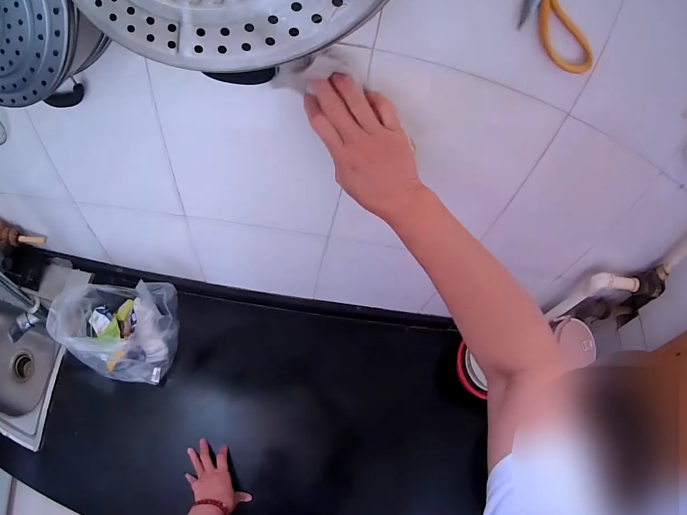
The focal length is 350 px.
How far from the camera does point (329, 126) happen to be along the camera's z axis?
32.0 centimetres

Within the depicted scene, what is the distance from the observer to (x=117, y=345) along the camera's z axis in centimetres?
56.3

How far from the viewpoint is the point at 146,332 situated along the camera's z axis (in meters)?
0.600

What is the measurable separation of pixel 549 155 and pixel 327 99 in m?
0.506

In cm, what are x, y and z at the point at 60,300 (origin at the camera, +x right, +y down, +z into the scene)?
(-59.3, 9.8, 54.9)

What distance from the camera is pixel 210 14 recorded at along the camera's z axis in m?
0.177

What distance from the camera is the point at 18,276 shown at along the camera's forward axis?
1.901 ft

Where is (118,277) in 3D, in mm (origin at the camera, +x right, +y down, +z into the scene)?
(-557, 53, 732)

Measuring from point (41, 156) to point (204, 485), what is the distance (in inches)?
26.52

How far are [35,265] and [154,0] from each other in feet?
2.770

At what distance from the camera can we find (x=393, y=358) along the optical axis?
0.800m

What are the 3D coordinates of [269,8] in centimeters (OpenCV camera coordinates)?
(-4.0, -15.9, 17.6)

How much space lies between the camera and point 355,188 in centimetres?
34.5

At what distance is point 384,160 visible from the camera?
33.5 centimetres

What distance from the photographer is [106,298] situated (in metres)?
0.647

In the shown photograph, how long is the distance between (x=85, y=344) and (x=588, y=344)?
3.511 feet

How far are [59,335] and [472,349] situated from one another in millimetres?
725
